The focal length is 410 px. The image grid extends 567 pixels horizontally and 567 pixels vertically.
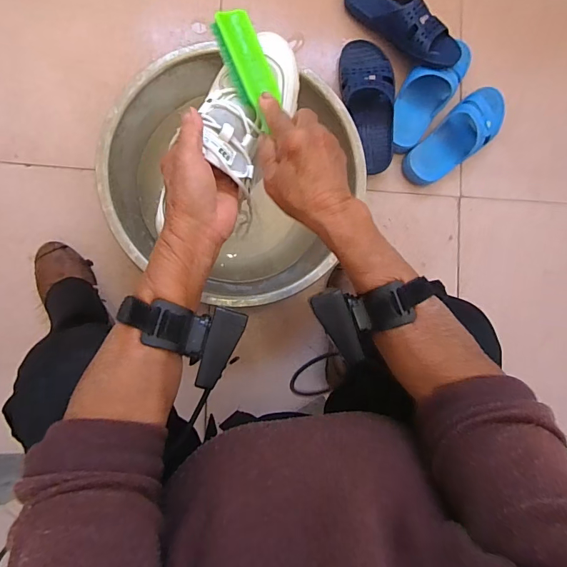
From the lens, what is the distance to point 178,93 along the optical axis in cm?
64.1

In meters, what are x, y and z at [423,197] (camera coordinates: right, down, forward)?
(0.285, -0.175, 0.823)

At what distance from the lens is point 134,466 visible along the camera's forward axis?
0.284m

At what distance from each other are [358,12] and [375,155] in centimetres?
28.2

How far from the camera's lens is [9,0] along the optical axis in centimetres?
70.1

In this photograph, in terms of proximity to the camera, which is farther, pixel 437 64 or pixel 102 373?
pixel 437 64

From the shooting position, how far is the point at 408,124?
0.776 metres

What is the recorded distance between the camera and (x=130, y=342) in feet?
0.993

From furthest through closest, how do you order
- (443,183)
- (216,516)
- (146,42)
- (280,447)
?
(443,183) > (146,42) > (280,447) > (216,516)

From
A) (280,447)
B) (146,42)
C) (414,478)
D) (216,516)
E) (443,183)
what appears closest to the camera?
(216,516)

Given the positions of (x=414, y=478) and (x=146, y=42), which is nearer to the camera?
(x=414, y=478)

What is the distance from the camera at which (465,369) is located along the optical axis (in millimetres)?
315

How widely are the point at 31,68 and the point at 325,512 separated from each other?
82.4cm

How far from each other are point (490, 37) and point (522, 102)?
5.86 inches

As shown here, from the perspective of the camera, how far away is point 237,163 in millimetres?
372

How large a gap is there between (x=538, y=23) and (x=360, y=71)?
43.1cm

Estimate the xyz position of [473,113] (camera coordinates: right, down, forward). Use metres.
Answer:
(0.361, -0.323, 0.770)

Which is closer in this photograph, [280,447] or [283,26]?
[280,447]

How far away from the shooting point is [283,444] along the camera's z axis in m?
0.340

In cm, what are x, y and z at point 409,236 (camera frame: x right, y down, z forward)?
(25.3, -9.5, 81.3)

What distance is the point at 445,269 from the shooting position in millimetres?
818

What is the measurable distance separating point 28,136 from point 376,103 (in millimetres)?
622

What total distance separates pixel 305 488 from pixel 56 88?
763mm
